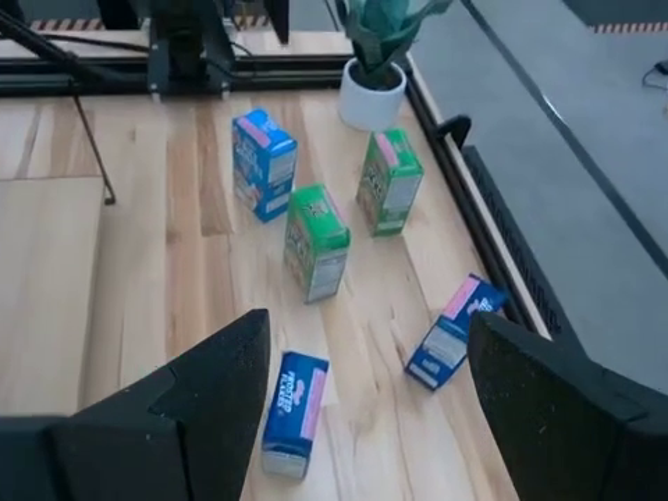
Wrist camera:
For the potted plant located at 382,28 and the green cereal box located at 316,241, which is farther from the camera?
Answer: the potted plant
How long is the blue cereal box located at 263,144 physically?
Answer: 0.142 m
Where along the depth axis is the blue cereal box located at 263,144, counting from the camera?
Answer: 0.510 m
